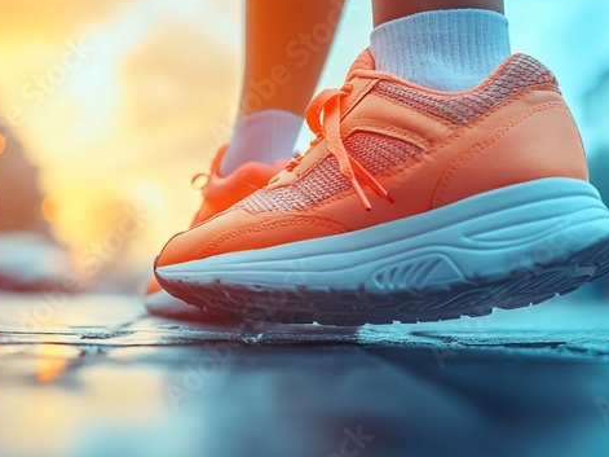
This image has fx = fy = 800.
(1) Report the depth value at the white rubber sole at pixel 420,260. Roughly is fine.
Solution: The depth is 43 centimetres.
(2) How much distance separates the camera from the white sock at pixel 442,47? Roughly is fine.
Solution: Approximately 48 centimetres.
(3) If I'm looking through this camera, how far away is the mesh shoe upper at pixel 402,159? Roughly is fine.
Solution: Approximately 45 centimetres.
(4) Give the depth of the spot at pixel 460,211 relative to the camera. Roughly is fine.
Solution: I'd estimate 43 centimetres.
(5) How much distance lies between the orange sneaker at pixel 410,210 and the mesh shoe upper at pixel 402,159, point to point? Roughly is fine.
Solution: ~3 centimetres
